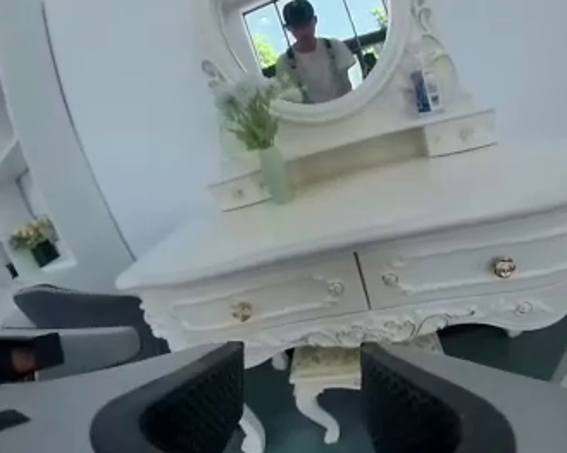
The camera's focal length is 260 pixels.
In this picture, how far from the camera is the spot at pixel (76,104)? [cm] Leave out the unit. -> 82.6
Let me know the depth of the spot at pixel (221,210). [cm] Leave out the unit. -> 69.4
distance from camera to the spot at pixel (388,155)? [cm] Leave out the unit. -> 59.1
